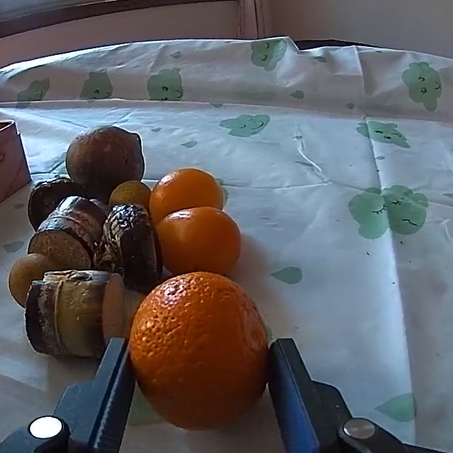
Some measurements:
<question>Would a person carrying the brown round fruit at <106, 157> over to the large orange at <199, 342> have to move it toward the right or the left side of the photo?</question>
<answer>right</answer>
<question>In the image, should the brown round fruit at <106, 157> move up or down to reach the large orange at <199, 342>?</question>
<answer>down</answer>
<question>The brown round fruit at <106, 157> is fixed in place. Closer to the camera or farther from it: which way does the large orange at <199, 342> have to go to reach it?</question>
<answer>farther</answer>
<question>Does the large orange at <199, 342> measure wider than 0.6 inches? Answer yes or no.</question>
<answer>Yes.</answer>
